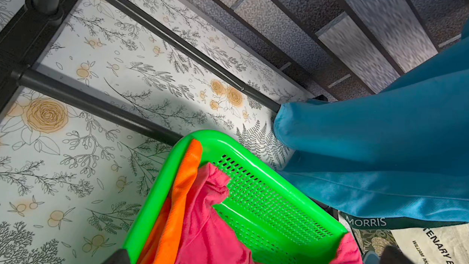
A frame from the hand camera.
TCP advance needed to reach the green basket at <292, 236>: 9.5 in
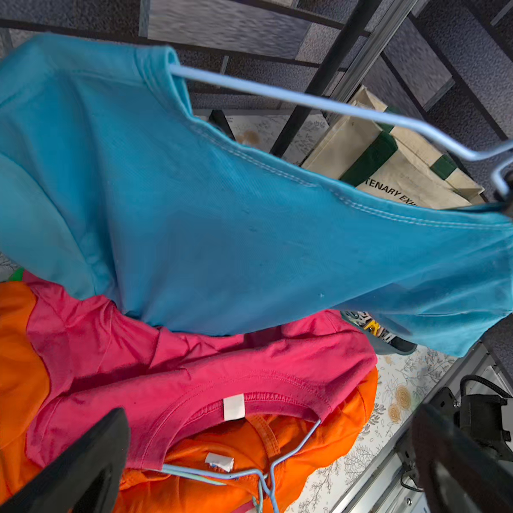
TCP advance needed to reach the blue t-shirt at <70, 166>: 4.4 in
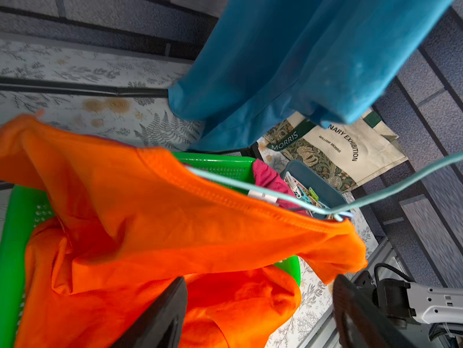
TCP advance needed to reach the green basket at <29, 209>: 4.4 in
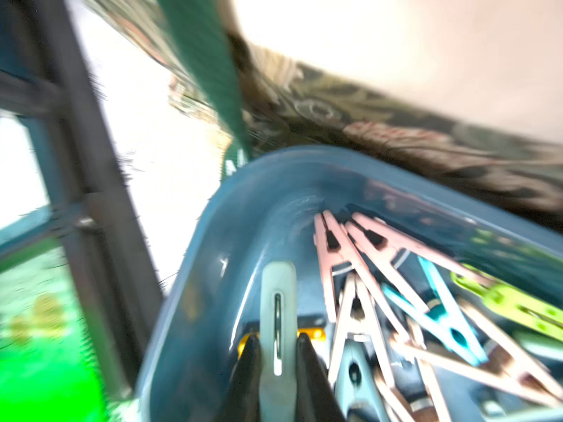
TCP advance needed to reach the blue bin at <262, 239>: 2.6 in
